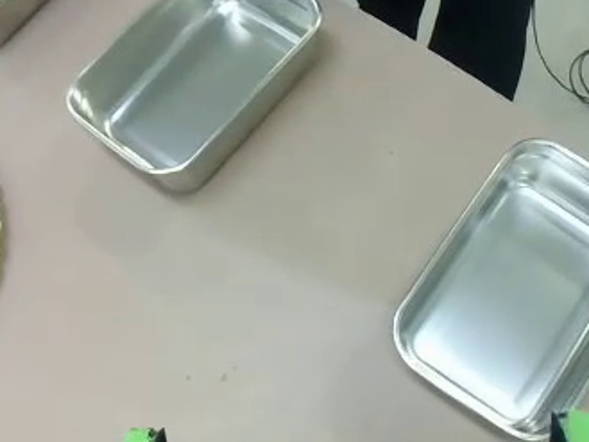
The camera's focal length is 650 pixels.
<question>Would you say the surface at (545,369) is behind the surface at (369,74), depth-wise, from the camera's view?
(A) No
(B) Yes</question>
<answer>A</answer>
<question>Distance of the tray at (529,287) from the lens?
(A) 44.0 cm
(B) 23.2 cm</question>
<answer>A</answer>
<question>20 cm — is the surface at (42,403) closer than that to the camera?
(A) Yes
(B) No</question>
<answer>B</answer>
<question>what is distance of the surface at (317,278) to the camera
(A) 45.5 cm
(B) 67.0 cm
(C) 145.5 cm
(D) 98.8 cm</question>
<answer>A</answer>
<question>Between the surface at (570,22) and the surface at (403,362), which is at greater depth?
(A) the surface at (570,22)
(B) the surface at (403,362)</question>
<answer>A</answer>
